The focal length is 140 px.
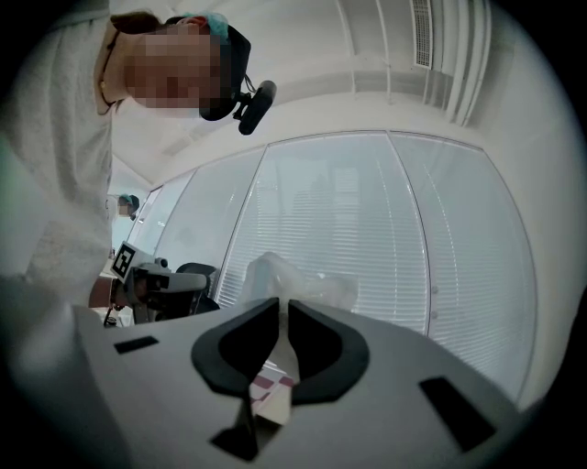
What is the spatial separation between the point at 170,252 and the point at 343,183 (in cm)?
155.6

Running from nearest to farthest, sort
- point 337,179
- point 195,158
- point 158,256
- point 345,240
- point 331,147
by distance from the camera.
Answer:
point 345,240, point 337,179, point 331,147, point 158,256, point 195,158

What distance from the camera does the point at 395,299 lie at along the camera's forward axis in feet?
1.561

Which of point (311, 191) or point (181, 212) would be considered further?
point (181, 212)

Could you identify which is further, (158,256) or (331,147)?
(158,256)

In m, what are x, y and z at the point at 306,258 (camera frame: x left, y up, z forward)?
(-0.103, -0.120, 0.683)

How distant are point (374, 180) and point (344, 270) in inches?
22.63

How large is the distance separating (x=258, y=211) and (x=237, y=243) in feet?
0.831

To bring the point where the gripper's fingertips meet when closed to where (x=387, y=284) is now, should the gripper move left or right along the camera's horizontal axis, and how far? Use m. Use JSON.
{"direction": "right", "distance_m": 0.454}

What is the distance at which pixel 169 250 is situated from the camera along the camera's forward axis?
1.099 metres

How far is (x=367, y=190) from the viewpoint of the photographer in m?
0.718

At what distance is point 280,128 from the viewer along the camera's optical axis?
129.5cm

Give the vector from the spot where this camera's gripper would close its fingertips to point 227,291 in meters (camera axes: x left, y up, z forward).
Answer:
(0.339, -0.281, 0.637)

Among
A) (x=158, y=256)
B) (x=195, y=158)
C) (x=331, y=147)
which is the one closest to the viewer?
(x=331, y=147)

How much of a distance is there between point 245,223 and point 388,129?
4.522 ft

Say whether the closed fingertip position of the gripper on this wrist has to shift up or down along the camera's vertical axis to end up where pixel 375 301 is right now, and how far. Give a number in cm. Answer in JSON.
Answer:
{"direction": "down", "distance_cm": 23.7}

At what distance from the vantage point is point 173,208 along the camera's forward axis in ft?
4.570

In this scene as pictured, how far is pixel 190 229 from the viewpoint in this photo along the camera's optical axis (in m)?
1.095

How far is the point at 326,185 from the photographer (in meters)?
0.824

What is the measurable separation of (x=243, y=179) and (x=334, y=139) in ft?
2.748

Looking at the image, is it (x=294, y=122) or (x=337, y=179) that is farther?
(x=294, y=122)

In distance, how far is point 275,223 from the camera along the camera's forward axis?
0.826 metres

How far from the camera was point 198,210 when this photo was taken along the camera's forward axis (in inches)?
45.85

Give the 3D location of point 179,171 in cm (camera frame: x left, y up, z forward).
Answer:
(178.0, 105.6, 185.7)

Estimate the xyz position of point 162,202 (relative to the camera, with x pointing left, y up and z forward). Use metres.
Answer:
(1.837, 0.479, 1.637)

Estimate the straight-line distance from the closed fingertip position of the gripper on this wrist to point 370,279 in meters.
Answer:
0.603

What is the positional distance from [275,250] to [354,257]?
408mm
